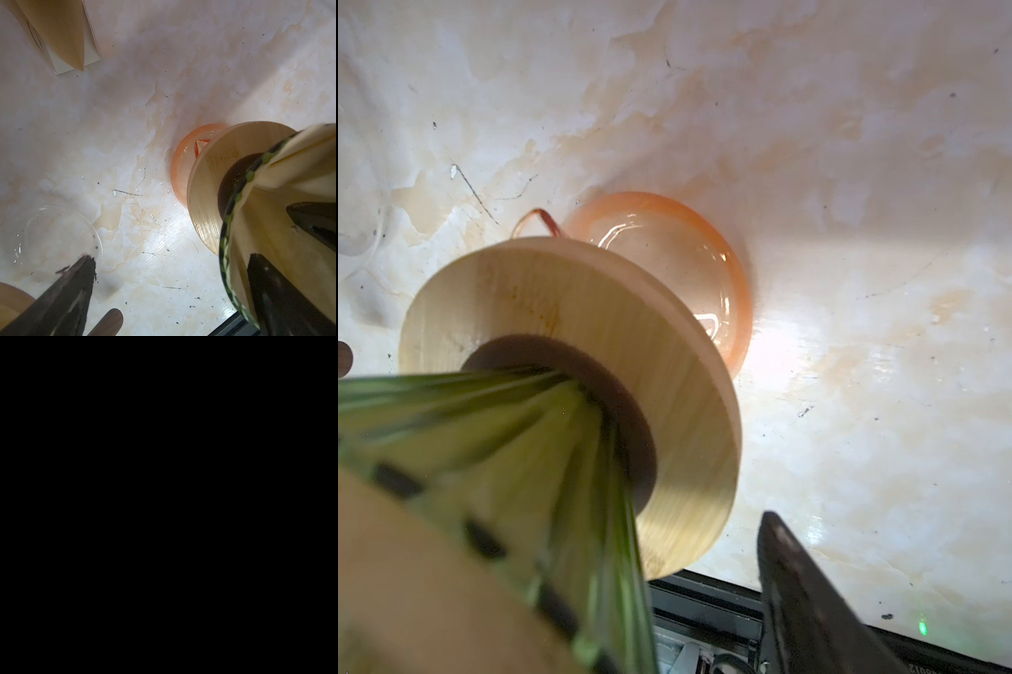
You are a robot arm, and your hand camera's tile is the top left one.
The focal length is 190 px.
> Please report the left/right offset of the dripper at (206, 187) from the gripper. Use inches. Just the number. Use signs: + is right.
1.1
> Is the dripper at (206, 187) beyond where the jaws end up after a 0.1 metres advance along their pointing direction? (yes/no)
no
